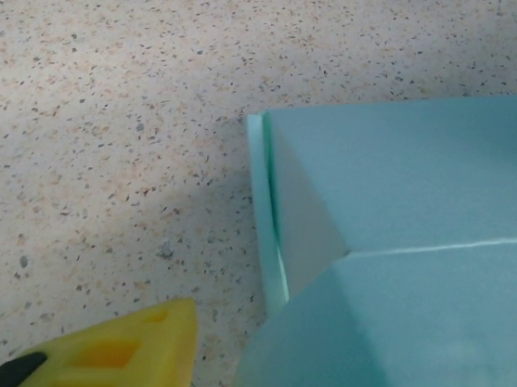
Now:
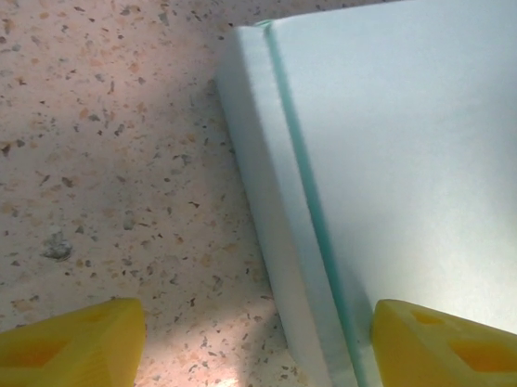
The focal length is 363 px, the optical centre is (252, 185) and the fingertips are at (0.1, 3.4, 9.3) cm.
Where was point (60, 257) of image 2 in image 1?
[166, 257]
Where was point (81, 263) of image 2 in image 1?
[178, 262]
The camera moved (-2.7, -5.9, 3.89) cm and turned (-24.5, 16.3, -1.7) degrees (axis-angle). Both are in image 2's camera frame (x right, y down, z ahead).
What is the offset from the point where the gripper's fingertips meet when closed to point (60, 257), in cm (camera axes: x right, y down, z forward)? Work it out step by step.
Match in image 1: (166, 257)
Lens distortion: small
With the camera's turn undone = (166, 257) rotated by (24.5, -16.3, 1.7) degrees = (43, 93)
Parallax in y = 93 - 257 = -164 px
Pixels from centre = 93 - 185 = -92 px
Depth = (focal length · move down - pixels from centre · move ahead) / parallax = (363 · (-5.9) - (-92) · 3.89) / (-164) = (-2141.7 - (-357.88)) / (-164) = -1783.82 / (-164) = 10.9 cm
Right of the camera = (x - centre x) · depth / focal length = (60 - 252) · 10.9 / 363 = -5.8 cm
Down from the camera = (y - centre y) · depth / focal length = (257 - 185) · 10.9 / 363 = 2.2 cm
Offset = (right, down, depth) - fingertips = (-5.8, 2.2, 10.9) - (0.1, 3.4, 9.3) = (-5.9, -1.2, 1.6) cm
Between the fingers? no
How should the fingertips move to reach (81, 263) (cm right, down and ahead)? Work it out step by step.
Match in image 1: (178, 262)
Lens distortion: small
With the camera's turn undone = (178, 262) rotated by (24.5, -16.3, 1.7) degrees = (58, 99)
Parallax in y = 99 - 263 = -164 px
Pixels from centre = 99 - 185 = -86 px
Depth = (focal length · move down - pixels from centre · move ahead) / parallax = (363 · (-5.9) - (-86) · 3.89) / (-164) = (-2141.7 - (-334.54)) / (-164) = -1807.16 / (-164) = 11.0 cm
Right of the camera = (x - centre x) · depth / focal length = (81 - 252) · 11.0 / 363 = -5.2 cm
Down from the camera = (y - centre y) · depth / focal length = (263 - 185) · 11.0 / 363 = 2.4 cm
Offset = (right, down, depth) - fingertips = (-5.2, 2.4, 11.0) - (0.1, 3.4, 9.3) = (-5.3, -1.0, 1.7) cm
Between the fingers? no
